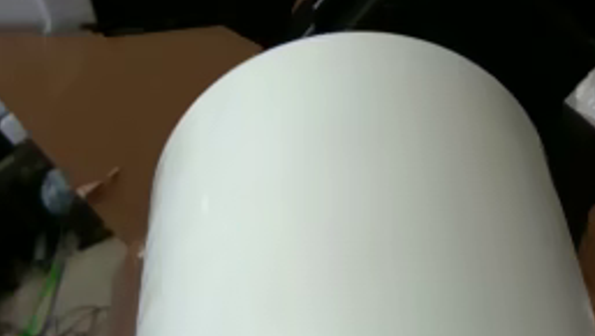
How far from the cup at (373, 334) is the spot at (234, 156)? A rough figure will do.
about 32 mm
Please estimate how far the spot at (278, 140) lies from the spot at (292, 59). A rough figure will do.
about 15 mm
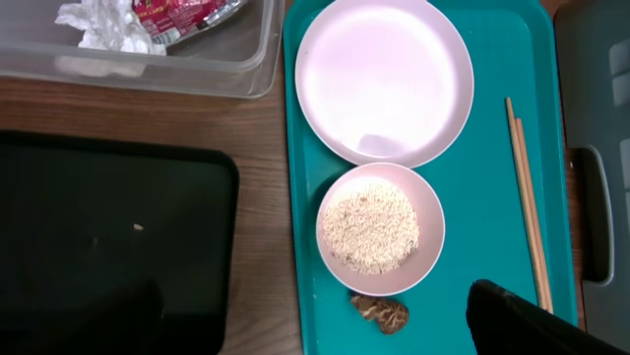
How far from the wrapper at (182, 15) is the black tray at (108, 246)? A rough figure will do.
about 224 mm
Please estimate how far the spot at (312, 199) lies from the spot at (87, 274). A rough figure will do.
about 225 mm
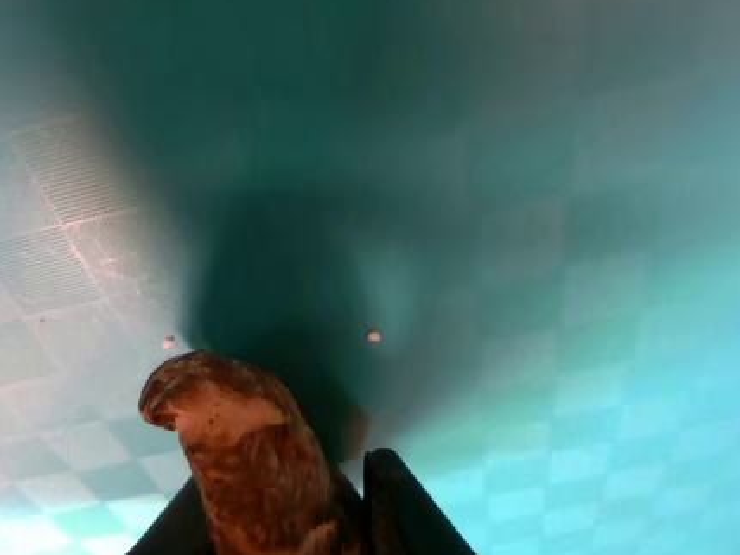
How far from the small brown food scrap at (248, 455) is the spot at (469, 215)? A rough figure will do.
about 42 mm
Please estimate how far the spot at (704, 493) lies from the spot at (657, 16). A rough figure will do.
about 117 mm
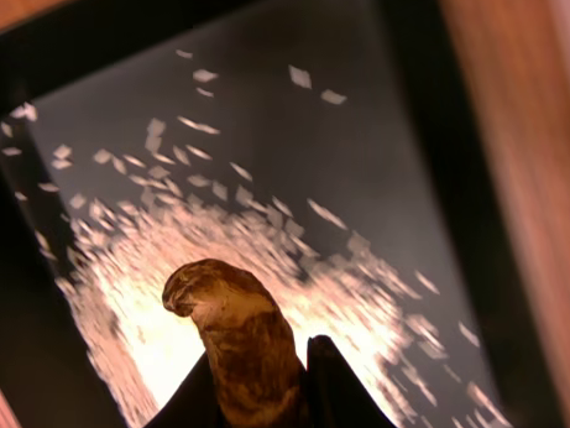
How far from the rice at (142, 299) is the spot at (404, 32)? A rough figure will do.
about 153 mm
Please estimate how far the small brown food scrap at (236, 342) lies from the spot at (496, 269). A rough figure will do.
about 136 mm
